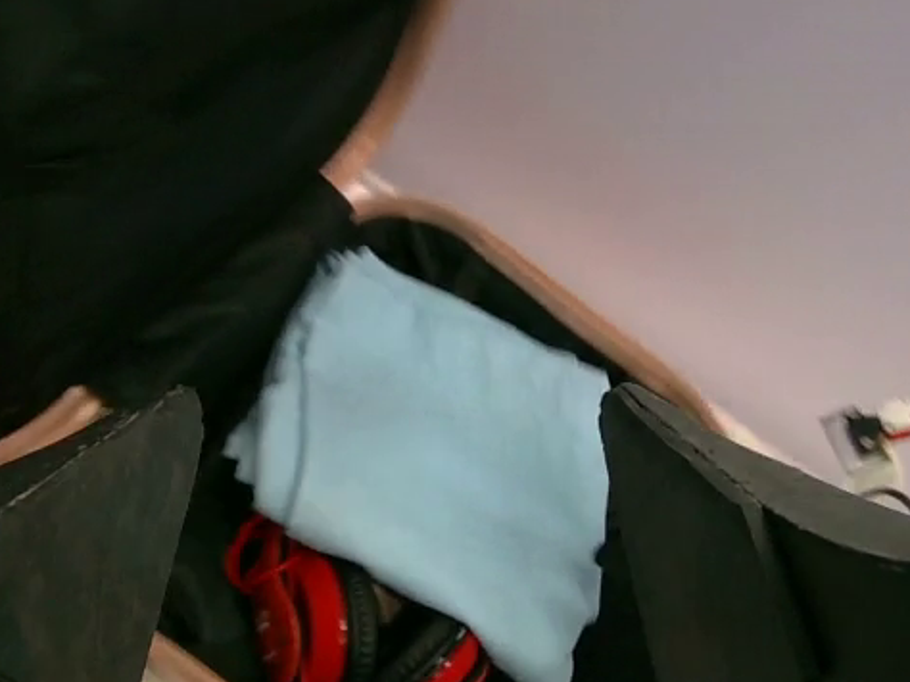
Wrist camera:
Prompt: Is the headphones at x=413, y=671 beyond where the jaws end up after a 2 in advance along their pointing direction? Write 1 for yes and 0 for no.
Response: 0

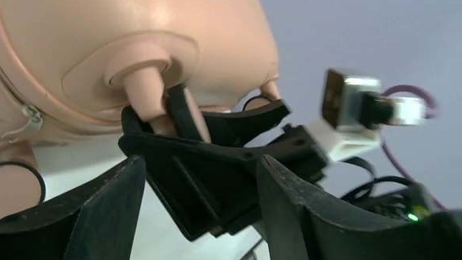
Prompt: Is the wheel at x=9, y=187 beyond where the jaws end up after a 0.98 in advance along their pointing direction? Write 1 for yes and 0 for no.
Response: 1

